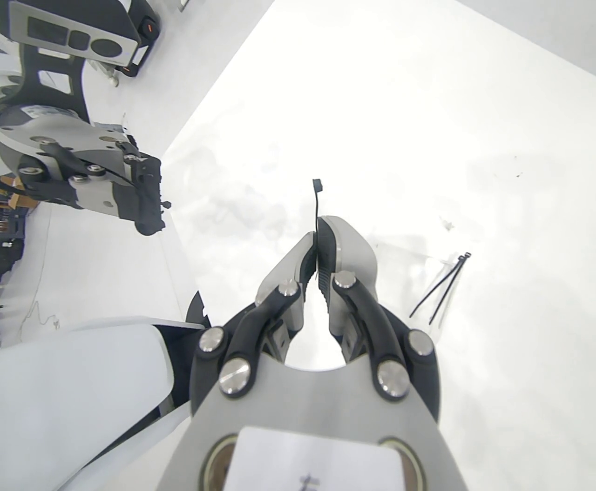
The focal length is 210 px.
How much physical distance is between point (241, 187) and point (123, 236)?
2.282m

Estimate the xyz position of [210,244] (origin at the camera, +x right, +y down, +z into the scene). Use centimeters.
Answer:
(-20.9, 2.9, 40.9)

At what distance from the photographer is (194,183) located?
44.6cm

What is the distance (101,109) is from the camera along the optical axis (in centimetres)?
238.5

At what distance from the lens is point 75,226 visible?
2.413 meters

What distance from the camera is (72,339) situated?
29.4cm

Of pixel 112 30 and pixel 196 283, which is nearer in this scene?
pixel 112 30

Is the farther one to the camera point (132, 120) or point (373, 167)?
point (132, 120)

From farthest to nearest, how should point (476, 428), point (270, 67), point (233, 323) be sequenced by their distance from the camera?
point (270, 67), point (476, 428), point (233, 323)

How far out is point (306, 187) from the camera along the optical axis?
1.058 ft

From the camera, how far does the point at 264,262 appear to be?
344 millimetres

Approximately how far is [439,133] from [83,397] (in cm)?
56.6

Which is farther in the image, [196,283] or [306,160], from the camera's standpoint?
[196,283]

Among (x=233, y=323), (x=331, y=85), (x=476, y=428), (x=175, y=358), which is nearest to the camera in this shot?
(x=233, y=323)

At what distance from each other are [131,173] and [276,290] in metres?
0.188

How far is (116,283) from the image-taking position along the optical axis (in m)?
1.897

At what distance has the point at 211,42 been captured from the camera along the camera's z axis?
161.2 cm

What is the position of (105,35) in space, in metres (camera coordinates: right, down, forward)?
(-0.146, -0.136, 0.143)

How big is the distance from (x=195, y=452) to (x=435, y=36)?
40.6cm

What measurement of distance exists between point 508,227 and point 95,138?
39.6 centimetres

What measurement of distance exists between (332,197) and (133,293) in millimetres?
2233

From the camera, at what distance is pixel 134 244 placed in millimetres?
1852

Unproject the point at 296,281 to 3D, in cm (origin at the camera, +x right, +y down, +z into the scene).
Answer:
(-0.8, 2.2, 8.7)
